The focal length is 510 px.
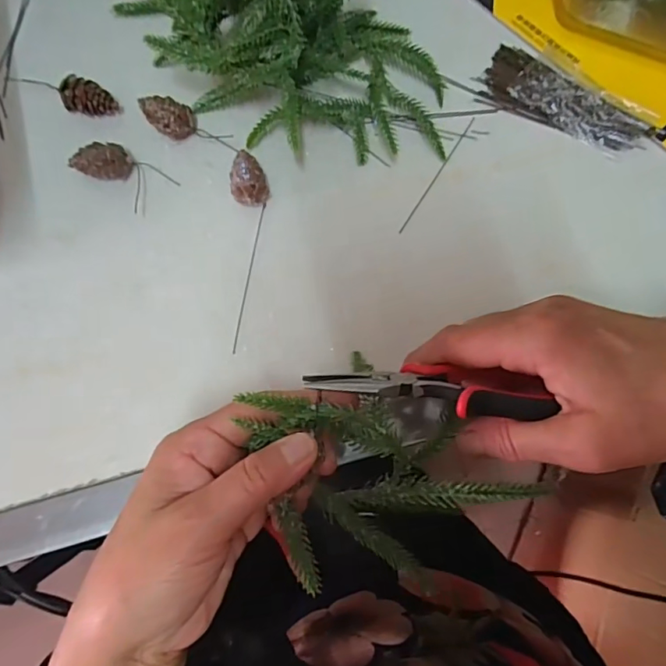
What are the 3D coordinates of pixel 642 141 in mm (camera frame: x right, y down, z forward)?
(208, -129, 340)

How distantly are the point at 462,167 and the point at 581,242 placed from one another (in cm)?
9.2

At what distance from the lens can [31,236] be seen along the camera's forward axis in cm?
32.3

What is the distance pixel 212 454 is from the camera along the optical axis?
0.226 m

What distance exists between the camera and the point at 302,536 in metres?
0.227

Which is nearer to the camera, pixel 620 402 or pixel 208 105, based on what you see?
pixel 620 402

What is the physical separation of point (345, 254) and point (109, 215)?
15.4cm

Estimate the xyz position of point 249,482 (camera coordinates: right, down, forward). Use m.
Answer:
(-0.034, 0.060, 0.204)

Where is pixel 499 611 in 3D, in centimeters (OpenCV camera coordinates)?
(11.7, 19.5, 35.6)

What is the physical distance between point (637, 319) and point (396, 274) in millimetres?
142

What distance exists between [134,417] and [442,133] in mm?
270

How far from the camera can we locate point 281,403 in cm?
22.9

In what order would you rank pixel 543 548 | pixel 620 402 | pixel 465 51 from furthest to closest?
pixel 543 548 > pixel 465 51 > pixel 620 402

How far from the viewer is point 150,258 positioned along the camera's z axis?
1.058 feet

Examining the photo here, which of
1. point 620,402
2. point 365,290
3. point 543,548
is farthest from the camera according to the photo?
point 543,548

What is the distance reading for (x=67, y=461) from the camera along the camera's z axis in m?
0.291

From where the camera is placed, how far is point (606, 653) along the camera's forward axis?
2.253 ft

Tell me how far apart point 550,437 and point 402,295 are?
138 mm

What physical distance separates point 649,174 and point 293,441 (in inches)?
11.88

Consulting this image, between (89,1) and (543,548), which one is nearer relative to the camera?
(89,1)

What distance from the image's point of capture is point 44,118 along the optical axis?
1.111 ft

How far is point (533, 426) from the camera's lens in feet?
0.693

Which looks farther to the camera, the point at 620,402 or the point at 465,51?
the point at 465,51
